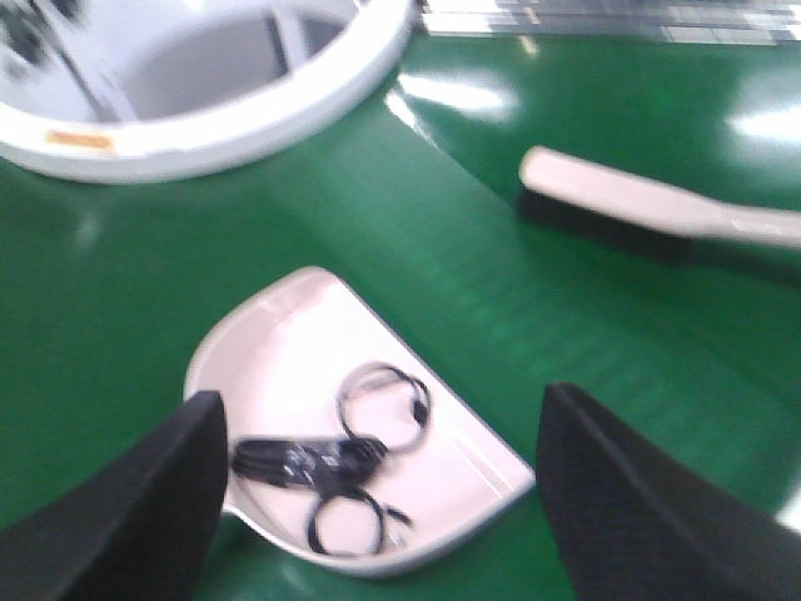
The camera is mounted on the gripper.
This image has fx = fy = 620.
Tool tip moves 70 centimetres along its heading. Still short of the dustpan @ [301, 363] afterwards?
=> No.
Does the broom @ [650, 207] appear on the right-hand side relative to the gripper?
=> Yes.
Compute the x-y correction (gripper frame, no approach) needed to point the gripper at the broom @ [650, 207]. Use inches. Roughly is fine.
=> 8 inches right, 2 inches down.
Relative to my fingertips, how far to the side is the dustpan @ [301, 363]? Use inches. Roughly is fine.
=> 2 inches left.
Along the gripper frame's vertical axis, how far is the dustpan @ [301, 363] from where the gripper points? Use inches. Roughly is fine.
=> 7 inches down.
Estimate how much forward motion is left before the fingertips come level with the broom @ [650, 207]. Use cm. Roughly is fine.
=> Around 35 centimetres.
